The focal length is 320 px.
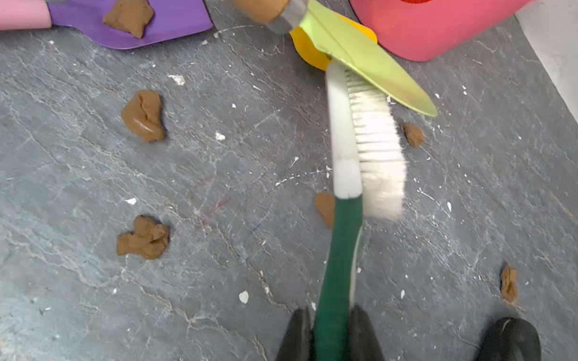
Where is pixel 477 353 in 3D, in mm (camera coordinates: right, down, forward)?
(186, 158, 310)

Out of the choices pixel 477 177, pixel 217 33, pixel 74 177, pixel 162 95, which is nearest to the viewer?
pixel 74 177

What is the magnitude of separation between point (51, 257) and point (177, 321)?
0.081 meters

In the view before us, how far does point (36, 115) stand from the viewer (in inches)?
8.78

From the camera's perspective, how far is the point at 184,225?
0.240 m

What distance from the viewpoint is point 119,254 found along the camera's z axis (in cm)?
22.1

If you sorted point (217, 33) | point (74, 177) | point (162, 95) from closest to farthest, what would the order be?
point (74, 177) → point (162, 95) → point (217, 33)

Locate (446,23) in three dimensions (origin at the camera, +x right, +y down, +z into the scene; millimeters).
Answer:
(150, -140, 273)

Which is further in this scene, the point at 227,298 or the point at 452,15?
the point at 452,15

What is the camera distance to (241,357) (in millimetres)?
239

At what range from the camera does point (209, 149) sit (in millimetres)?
255

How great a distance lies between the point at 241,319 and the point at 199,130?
13.2cm

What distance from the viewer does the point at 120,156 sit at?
0.234 metres

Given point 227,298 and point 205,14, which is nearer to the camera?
point 227,298

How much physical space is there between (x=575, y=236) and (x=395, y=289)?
12.87 inches

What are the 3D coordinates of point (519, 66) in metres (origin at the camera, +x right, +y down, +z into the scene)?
(0.357, -0.164, 0.433)

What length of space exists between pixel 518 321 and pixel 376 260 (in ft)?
0.526

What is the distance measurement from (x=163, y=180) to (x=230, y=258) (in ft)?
0.230

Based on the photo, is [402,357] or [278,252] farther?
[402,357]

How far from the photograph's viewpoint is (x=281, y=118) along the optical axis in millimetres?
280

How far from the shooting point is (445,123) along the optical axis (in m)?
0.352

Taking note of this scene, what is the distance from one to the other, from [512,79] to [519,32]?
0.104 metres

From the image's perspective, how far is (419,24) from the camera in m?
0.285
